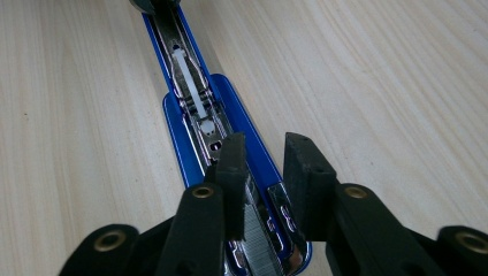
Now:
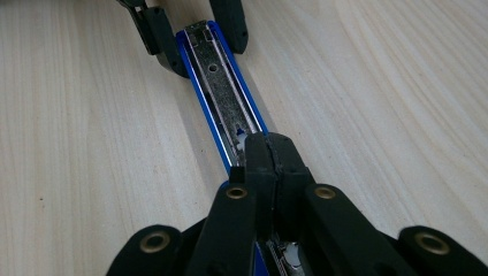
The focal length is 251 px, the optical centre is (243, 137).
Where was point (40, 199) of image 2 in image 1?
[25, 114]
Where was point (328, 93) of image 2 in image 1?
[260, 27]
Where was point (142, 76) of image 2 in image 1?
[107, 18]
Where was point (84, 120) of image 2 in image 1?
[59, 53]
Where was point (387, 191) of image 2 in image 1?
[299, 99]
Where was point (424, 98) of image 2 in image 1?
[338, 29]
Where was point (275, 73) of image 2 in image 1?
[218, 12]
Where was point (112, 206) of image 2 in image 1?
[82, 117]
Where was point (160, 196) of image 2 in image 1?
[121, 108]
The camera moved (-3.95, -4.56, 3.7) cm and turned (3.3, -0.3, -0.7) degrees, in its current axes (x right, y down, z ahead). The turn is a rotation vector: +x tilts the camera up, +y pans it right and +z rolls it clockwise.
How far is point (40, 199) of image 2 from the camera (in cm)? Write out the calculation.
Match in image 1: (25, 114)
Lens distortion: small
With the camera's turn undone = (25, 114) rotated by (-3.3, 0.3, 0.7) degrees = (28, 126)
Disparity in y = 126 - 199 = -73 px
Pixels from centre = 126 - 137 = -11 px
Depth = (focal length * move down - pixels from centre * move ahead) / disparity = (251 * (-4.56) - (-11) * 3.7) / (-73) = (-1144.56 - (-40.7)) / (-73) = -1103.86 / (-73) = 15.1 cm
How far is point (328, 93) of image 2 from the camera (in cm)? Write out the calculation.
Match in image 1: (260, 27)
Lens distortion: small
With the camera's turn undone = (260, 27) rotated by (-3.3, 0.3, 0.7) degrees = (262, 44)
Disparity in x = 262 - 328 = -66 px
Pixels from centre = 262 - 243 = 19 px
Depth = (focal length * move right - pixels from centre * move ahead) / disparity = (251 * (-3.95) - 19 * 3.7) / (-66) = (-991.45 - 70.3) / (-66) = -1061.75 / (-66) = 16.1 cm
